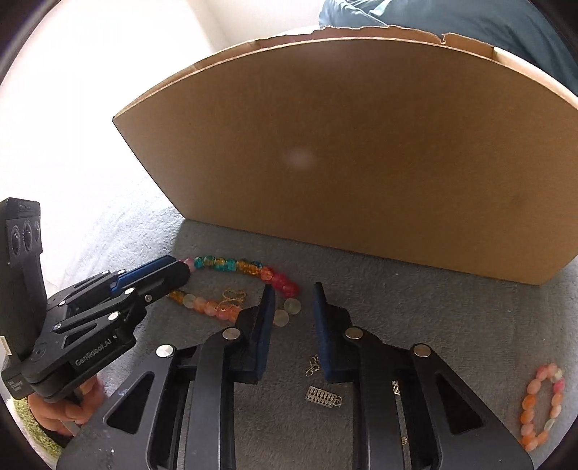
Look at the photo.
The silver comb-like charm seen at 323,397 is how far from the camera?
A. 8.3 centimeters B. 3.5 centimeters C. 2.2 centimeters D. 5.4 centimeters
A
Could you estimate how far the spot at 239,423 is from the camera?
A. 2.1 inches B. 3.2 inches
B
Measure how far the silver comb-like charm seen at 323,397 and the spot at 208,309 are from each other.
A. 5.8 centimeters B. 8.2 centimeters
B
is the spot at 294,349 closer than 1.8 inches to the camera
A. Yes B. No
B
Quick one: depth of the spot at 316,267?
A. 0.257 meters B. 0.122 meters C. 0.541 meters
B
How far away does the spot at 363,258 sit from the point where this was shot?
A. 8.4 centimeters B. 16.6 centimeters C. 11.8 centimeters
C
